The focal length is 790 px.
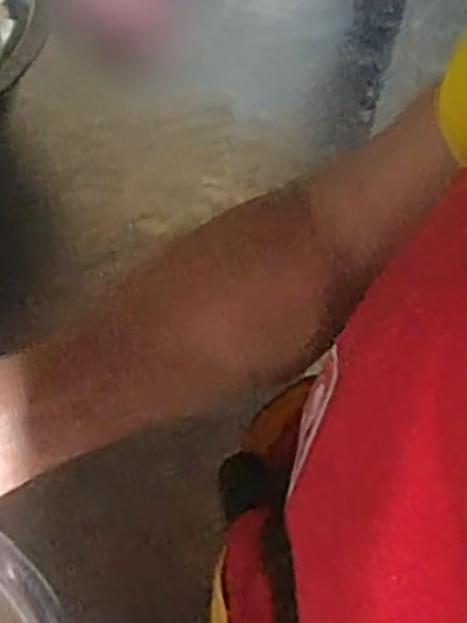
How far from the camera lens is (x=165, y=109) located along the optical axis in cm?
84.6

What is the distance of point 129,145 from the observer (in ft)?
2.497

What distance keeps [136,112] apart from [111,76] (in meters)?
0.085

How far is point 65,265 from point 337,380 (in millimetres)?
427

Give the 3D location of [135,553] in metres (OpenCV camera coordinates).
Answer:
(-0.067, 0.159, 0.543)

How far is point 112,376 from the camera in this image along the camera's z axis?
0.414m

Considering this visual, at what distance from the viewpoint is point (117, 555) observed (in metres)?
0.541

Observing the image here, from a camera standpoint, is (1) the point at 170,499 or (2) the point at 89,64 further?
(2) the point at 89,64

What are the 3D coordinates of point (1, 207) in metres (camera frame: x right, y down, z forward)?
(-0.203, -0.091, 0.673)

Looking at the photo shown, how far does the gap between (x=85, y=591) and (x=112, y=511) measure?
0.051 metres

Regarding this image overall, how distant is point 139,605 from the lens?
52.6cm

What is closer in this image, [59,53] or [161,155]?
[161,155]

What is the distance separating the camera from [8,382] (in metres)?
0.398

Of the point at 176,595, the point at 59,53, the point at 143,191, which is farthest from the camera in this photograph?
the point at 59,53

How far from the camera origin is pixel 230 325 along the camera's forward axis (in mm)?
421

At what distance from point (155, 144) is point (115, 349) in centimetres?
40.1

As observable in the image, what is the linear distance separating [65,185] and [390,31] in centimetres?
45.4

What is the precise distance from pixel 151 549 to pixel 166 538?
0.013m

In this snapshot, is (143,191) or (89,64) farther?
(89,64)

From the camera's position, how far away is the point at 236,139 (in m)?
0.798

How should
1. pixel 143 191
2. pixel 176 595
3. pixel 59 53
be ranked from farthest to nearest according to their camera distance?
pixel 59 53
pixel 143 191
pixel 176 595

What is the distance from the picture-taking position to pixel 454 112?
32.5cm

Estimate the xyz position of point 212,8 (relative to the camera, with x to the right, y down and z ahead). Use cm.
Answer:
(-2.6, -38.8, 97.7)
